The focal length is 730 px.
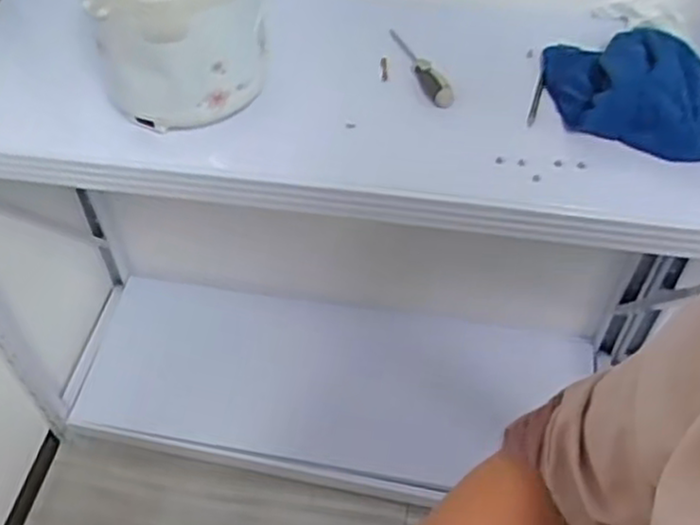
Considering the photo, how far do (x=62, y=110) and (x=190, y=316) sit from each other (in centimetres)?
55.1

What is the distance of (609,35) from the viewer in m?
1.058

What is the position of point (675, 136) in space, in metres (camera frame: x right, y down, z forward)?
(0.380, -0.147, 0.877)

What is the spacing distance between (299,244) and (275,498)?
570 mm

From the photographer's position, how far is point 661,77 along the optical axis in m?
0.893

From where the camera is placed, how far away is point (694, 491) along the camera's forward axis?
0.293m

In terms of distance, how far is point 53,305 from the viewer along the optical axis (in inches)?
70.00

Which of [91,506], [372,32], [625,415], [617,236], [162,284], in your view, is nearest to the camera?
[625,415]

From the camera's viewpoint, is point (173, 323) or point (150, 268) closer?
point (173, 323)

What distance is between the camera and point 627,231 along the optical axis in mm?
845

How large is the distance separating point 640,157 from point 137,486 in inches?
50.77

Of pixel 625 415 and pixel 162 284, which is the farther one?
pixel 162 284

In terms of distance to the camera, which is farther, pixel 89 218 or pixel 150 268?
pixel 150 268

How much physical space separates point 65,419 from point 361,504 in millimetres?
670

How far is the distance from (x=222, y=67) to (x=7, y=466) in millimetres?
1108

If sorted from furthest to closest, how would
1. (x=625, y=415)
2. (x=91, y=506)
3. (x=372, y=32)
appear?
(x=91, y=506) > (x=372, y=32) > (x=625, y=415)

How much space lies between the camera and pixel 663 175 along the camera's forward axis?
86.6 centimetres

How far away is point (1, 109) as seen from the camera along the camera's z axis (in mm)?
1356

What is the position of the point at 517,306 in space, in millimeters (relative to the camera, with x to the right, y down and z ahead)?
(400, 106, 1768)

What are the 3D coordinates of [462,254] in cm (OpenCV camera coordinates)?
(25.0, -1.7, 165.5)

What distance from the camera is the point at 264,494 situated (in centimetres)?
159.9

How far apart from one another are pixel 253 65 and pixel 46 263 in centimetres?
101.5

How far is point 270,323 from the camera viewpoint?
1.646 meters
